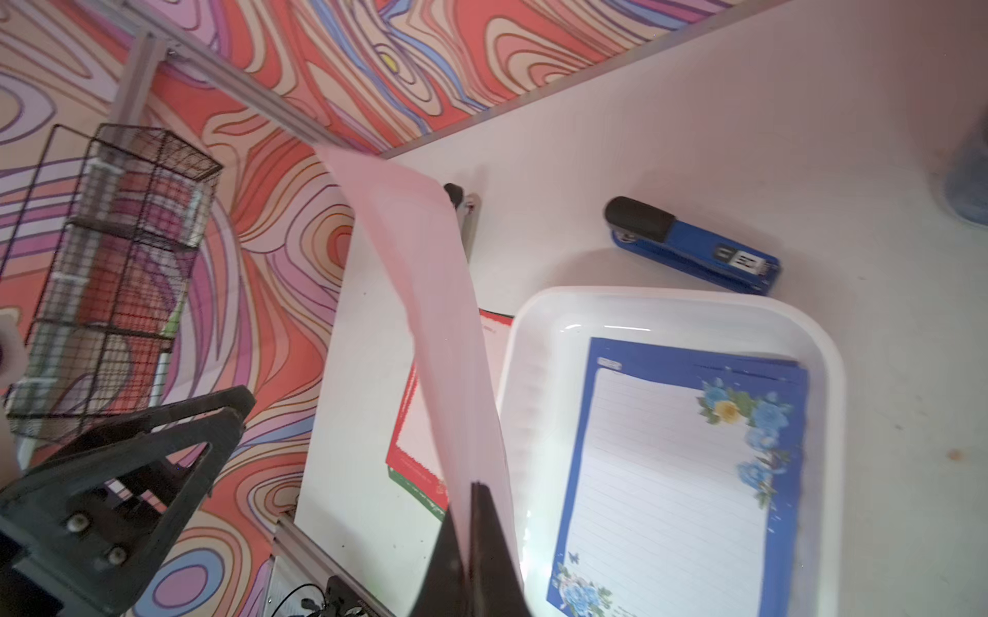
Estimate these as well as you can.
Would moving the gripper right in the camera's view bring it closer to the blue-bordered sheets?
yes
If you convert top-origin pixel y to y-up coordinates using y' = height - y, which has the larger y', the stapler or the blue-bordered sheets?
the stapler
